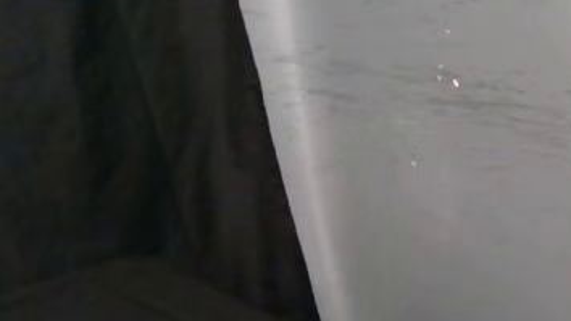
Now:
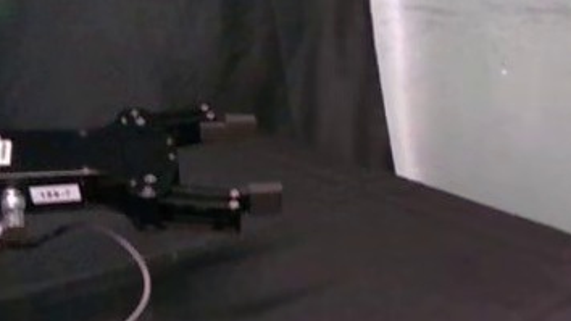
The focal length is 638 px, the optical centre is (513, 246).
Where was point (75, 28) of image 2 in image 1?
out of view
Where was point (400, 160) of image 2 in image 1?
[317, 249]
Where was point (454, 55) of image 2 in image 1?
[361, 144]
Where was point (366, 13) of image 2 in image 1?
[260, 104]
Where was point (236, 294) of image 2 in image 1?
out of view
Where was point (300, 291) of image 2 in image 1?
out of view
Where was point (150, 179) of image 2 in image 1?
out of view
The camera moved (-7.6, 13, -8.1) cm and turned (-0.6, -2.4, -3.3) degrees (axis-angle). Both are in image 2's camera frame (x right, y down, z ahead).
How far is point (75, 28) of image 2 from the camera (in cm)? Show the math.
Match in image 1: out of view, so can't triangulate
Depth ≈ 72.4 cm
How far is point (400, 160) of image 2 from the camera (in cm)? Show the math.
Match in image 1: (317, 249)
Lens distortion: small
Corrected for the turn = (317, 249) rotated by (0.6, 2.4, 3.3) degrees = (346, 232)
Shift in y = 232 - 160 = 72 px
Pixels from centre = 232 - 246 = -14 px
Depth = (focal length · move down - pixels from centre · move ahead) / shift = (638 · 13 - (-14) · (-8.1)) / 72 = (8294 - 113.4) / 72 = 8180.6 / 72 = 113.6 cm
